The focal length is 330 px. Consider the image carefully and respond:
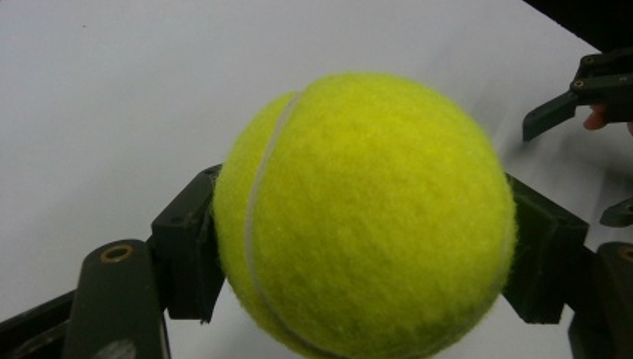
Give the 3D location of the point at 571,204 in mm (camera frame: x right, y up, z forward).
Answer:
(213, -21, 271)

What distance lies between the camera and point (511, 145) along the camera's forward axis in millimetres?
283

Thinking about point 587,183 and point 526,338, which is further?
point 587,183

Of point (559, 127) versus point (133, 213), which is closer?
point (133, 213)

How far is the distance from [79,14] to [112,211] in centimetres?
15.6

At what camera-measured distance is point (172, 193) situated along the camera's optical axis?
0.651ft

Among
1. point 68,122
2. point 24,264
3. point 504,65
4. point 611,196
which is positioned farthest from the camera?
point 504,65

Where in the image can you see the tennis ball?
(363, 217)

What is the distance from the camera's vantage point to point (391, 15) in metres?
0.313

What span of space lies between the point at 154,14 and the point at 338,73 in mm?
150

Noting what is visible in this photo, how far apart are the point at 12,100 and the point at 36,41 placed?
0.048m

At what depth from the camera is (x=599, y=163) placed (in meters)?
0.299

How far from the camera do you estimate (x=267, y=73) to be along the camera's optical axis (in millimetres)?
253

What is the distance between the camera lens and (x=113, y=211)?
0.187 m

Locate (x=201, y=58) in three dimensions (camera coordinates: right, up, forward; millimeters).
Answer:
(-86, 91, 244)

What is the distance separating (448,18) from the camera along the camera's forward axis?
13.05 inches

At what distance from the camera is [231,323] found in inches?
7.00

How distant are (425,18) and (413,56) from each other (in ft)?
0.187
